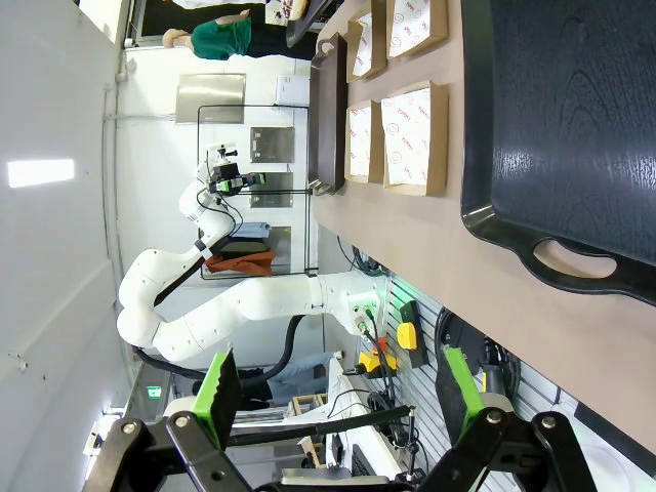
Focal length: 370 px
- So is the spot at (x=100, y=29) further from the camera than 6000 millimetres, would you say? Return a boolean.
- false
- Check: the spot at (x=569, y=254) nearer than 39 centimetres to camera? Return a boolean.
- true
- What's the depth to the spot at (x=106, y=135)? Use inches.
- 135.1 inches
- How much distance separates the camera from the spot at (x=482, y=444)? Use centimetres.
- 7.9 centimetres
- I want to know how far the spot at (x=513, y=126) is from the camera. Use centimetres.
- 30.9 centimetres
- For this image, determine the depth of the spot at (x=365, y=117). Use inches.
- 25.2 inches
